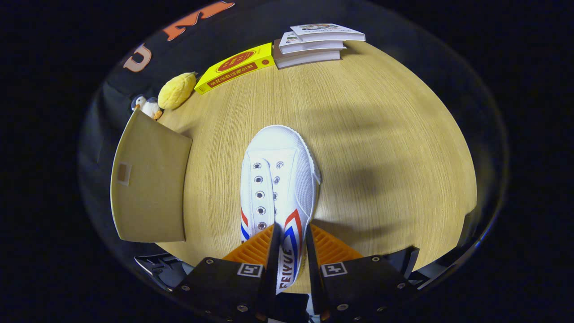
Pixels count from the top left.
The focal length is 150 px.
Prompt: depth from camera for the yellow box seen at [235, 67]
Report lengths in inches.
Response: 10.9 in, roughly.

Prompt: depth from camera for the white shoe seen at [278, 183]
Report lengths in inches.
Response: 6.1 in, roughly.

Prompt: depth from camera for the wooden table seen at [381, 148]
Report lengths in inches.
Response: 6.0 in, roughly.

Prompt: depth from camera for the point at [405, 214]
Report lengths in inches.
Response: 4.6 in, roughly.

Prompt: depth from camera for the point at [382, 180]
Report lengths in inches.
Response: 5.6 in, roughly.

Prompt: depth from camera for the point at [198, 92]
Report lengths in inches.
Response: 12.9 in, roughly.

